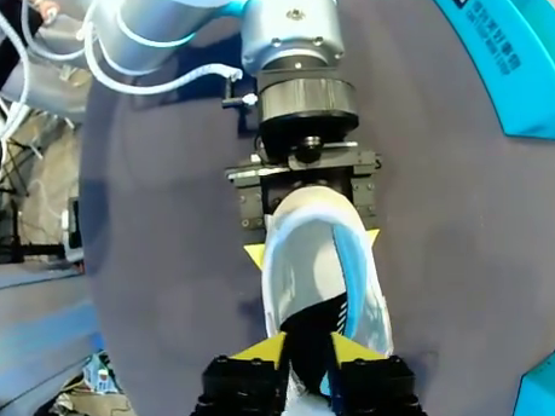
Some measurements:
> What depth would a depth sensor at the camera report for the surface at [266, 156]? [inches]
The camera's distance to the surface at [266, 156] comes out to 8.6 inches.
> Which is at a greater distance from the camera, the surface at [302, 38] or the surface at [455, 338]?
Measured from the camera, the farther of the surface at [302, 38] and the surface at [455, 338] is the surface at [455, 338].
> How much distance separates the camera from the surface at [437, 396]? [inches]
The surface at [437, 396] has a depth from the camera of 8.7 inches.
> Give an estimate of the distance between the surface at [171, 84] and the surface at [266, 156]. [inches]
Measured point to point, the surface at [171, 84] and the surface at [266, 156] are 6.5 inches apart.
